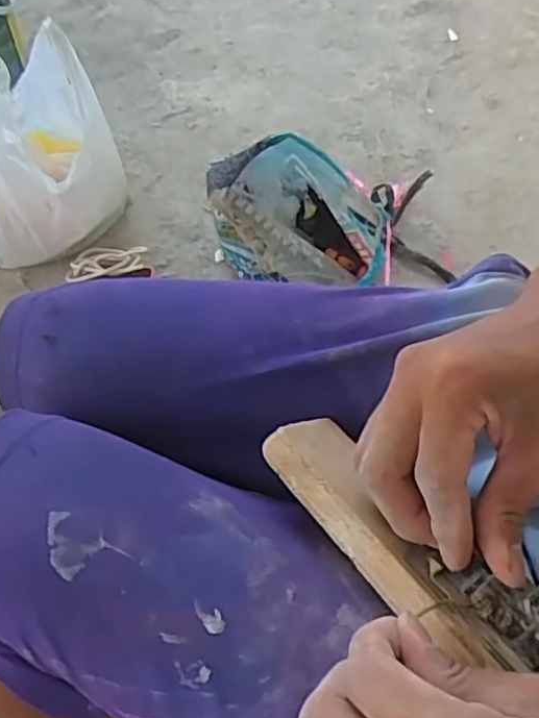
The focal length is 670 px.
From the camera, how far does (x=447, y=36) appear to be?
4.210ft

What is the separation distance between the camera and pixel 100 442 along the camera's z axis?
33.6 centimetres

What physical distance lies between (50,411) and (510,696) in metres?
0.251

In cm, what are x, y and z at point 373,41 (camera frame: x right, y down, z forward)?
(19.4, -58.9, 126.4)

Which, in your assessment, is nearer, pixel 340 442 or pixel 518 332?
pixel 518 332

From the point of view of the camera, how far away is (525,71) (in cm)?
125.0

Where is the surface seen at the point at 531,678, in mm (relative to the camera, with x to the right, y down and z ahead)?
(92, 113, 229)

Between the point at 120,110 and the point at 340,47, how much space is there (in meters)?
0.430

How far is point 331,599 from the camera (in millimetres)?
286

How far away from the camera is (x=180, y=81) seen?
1.187 meters

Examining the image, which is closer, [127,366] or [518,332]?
[518,332]

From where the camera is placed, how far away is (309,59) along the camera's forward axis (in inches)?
48.55

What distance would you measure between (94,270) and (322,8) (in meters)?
0.765

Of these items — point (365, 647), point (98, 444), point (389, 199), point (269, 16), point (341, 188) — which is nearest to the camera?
point (365, 647)

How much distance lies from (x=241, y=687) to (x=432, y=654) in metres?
0.080

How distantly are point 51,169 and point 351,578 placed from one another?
82.4 centimetres

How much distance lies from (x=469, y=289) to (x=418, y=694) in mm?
248

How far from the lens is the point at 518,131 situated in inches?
45.79

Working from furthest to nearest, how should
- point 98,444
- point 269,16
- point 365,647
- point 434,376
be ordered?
point 269,16, point 98,444, point 434,376, point 365,647

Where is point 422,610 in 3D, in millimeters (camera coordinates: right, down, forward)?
(63, 103, 269)

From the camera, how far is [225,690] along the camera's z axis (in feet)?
0.877

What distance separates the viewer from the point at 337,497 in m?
0.295

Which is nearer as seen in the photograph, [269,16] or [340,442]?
[340,442]
